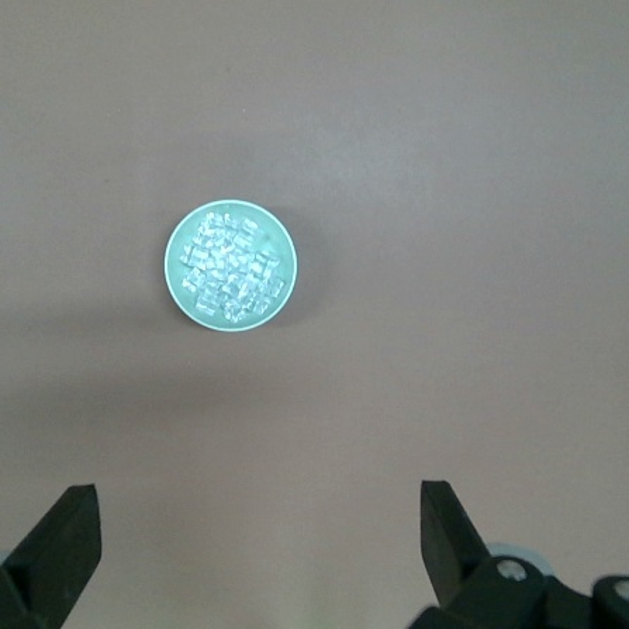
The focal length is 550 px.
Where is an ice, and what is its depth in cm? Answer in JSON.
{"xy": [230, 268], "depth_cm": 58.3}
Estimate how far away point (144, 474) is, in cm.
63.2
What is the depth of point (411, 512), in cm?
65.8
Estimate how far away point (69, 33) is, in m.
0.564
